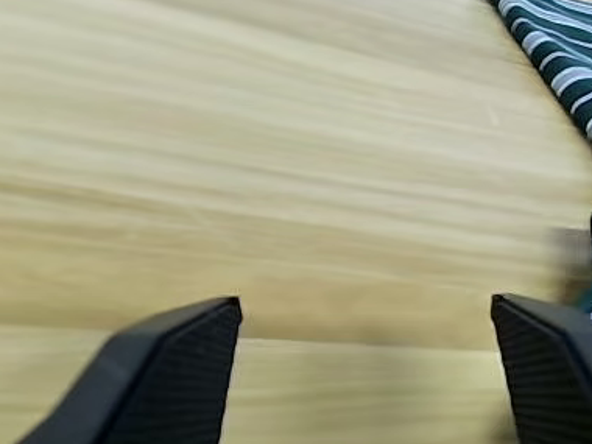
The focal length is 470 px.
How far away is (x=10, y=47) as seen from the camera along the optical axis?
0.18 meters

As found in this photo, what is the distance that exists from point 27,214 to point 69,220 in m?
0.01

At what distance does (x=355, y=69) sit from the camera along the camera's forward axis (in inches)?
8.78

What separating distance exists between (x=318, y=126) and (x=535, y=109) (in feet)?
0.39

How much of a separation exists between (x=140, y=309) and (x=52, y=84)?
91mm

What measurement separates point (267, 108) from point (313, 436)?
128mm

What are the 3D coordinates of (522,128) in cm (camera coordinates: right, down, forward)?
(10.7, -4.4, 22.5)

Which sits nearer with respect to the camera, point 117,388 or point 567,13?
point 117,388

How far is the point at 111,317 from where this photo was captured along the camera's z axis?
0.12m

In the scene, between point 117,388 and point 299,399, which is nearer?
point 117,388

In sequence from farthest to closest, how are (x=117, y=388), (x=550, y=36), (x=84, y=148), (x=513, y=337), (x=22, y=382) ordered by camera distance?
(x=550, y=36), (x=84, y=148), (x=22, y=382), (x=513, y=337), (x=117, y=388)

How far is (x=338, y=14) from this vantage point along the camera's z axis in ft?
0.81

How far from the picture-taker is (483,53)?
25.9 centimetres

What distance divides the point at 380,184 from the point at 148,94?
0.296ft

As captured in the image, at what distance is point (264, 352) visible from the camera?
0.412ft

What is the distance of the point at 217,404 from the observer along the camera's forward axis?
0.282ft

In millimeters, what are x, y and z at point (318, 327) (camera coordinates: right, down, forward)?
(7, 31, 134)

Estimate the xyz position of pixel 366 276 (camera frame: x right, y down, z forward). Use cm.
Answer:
(2.3, 1.8, 15.1)

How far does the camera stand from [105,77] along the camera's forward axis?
0.18 metres

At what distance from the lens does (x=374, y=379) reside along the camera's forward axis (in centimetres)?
12.8

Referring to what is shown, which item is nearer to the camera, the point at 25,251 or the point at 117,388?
the point at 117,388

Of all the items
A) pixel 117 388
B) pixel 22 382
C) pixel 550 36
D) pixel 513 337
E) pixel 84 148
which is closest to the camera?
pixel 117 388

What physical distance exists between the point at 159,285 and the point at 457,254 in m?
0.10
